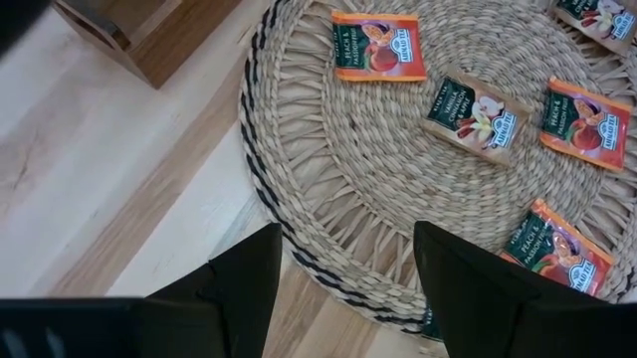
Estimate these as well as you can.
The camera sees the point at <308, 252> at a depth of 23 cm.
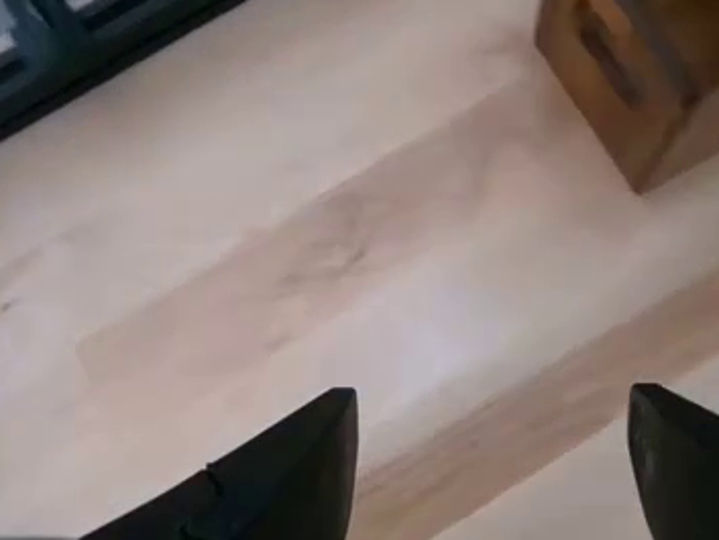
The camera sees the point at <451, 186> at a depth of 25 cm.
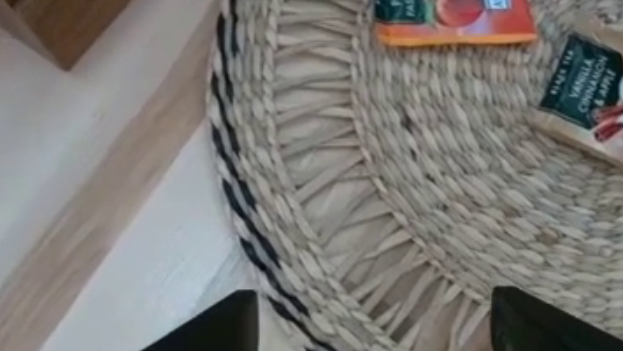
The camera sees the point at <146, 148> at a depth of 25 cm.
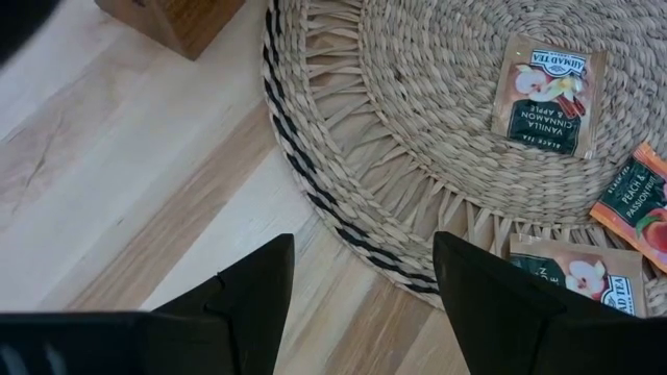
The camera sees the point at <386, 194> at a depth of 20 cm.
